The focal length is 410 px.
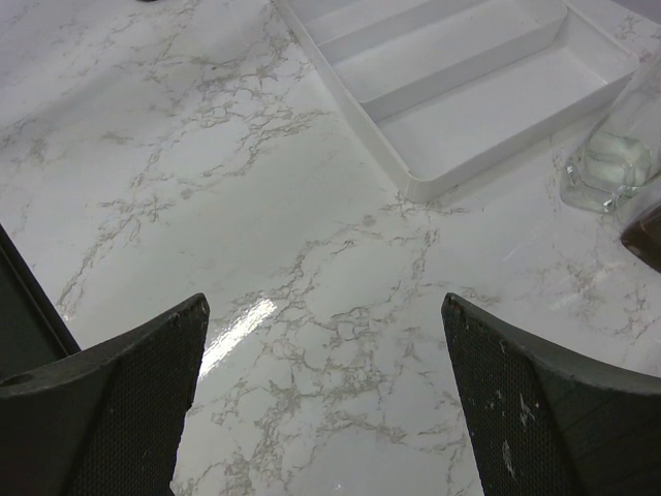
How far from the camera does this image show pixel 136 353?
0.095 m

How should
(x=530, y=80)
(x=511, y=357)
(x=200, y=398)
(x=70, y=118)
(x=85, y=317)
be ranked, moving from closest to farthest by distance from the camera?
(x=511, y=357)
(x=200, y=398)
(x=85, y=317)
(x=530, y=80)
(x=70, y=118)

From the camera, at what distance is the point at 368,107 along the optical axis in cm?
41.2

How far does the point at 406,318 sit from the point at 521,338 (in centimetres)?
26.2

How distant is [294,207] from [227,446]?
225mm

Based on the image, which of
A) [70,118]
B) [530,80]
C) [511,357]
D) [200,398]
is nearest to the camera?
[511,357]

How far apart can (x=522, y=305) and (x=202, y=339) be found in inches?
11.91

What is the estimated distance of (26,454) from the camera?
2.41 inches

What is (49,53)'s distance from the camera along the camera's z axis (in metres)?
0.529

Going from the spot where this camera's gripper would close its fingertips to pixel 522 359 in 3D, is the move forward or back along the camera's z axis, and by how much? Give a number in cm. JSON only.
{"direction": "back", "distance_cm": 6.1}

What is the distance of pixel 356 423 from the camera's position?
329mm

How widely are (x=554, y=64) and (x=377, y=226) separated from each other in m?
0.286

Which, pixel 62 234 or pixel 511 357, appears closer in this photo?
pixel 511 357

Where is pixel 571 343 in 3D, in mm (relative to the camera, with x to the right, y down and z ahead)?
(206, 80, 339)

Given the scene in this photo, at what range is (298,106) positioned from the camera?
460 mm

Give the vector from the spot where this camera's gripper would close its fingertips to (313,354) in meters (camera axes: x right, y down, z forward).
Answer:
(-0.012, 0.072, 0.203)

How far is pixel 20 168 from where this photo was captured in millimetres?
457

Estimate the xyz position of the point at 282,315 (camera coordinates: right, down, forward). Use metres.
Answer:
(-0.042, 0.061, 0.368)

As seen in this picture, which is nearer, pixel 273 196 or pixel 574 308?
pixel 574 308

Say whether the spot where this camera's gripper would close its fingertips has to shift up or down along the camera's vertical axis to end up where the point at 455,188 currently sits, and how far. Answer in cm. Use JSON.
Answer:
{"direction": "up", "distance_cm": 8.1}

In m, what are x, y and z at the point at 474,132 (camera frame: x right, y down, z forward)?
(0.154, -0.123, 0.425)

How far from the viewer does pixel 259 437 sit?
330 mm

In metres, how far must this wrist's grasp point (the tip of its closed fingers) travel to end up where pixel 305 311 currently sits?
0.223

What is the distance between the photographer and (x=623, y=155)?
0.335 m

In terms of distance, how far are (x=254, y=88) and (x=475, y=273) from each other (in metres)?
0.326

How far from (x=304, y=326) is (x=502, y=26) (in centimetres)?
42.3

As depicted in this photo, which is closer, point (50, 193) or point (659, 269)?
point (659, 269)
